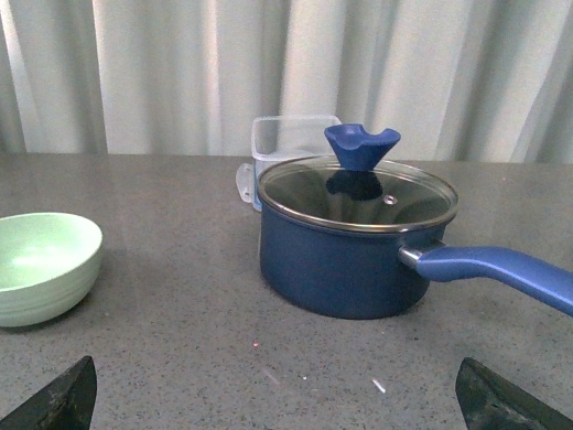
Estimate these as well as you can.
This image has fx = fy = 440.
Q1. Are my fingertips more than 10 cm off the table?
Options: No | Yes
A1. Yes

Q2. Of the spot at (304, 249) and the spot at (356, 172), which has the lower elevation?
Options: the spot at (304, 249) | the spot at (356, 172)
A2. the spot at (304, 249)

